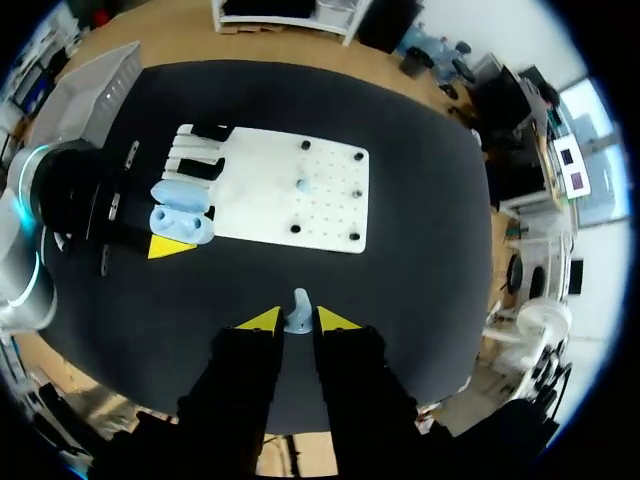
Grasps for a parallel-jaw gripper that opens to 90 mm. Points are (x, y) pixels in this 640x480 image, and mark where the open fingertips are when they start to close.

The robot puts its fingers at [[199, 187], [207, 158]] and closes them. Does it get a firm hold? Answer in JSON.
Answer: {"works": true}

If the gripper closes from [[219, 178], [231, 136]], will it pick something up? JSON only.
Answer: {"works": false, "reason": "blocked"}

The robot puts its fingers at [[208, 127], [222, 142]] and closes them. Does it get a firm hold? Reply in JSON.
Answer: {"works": false, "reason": "too_narrow"}

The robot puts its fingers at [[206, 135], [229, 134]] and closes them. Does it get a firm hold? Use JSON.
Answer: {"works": false, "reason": "too_narrow"}

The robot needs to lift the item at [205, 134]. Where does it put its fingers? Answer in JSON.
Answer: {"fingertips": [[210, 146], [219, 123]]}

